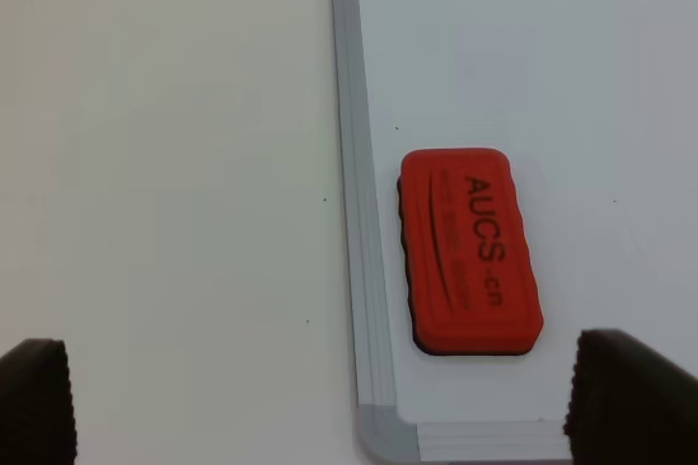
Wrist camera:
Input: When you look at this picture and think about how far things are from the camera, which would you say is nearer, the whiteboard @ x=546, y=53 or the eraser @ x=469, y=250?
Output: eraser
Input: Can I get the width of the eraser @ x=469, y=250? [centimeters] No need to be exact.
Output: 6
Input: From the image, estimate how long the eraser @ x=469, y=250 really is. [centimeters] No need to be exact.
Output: 10
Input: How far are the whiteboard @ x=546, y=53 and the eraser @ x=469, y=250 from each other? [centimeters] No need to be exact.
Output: 18
